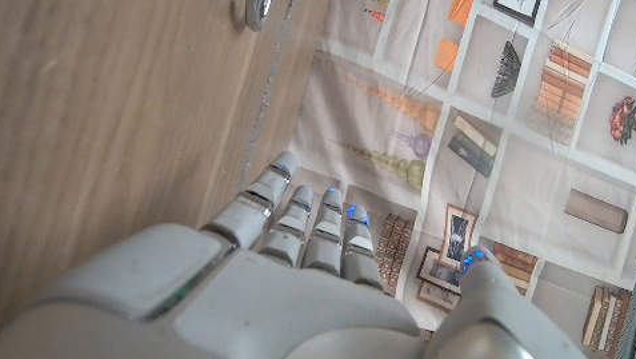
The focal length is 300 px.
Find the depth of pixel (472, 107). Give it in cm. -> Roughly 58.0 cm.
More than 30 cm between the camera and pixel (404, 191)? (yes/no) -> Yes.
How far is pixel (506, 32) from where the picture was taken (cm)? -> Roughly 58.2 cm.
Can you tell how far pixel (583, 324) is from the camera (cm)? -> Roughly 57.7 cm.
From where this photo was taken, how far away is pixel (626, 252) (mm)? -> Roughly 572 mm.
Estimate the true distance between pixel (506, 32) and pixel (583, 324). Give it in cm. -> Roughly 61.9 cm.
